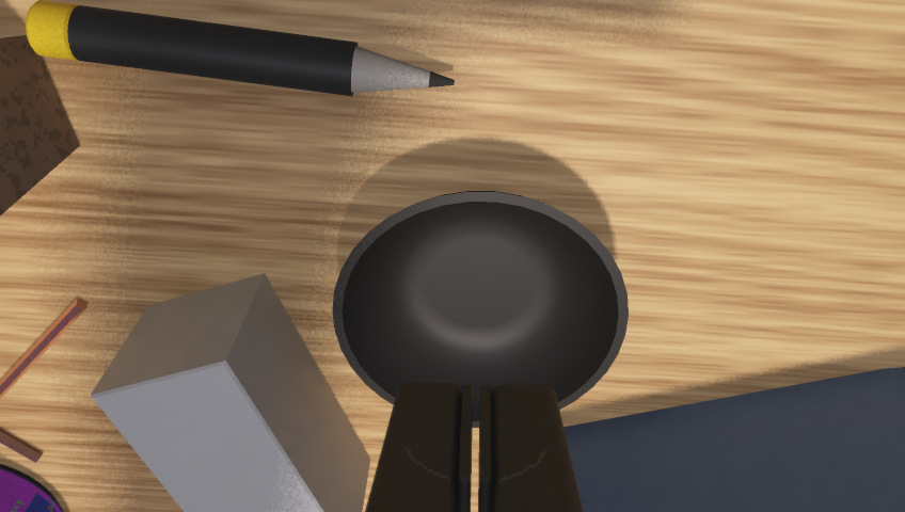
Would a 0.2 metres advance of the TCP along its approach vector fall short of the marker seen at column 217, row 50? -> no
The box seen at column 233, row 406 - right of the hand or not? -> no
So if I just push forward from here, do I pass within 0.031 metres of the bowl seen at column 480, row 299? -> no
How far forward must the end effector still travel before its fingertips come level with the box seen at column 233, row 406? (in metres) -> 0.081
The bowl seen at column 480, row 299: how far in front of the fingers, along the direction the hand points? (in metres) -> 0.124
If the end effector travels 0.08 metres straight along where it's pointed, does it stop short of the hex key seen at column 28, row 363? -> yes
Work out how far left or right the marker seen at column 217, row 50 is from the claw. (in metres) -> left by 0.069
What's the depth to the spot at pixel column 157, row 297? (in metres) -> 0.250
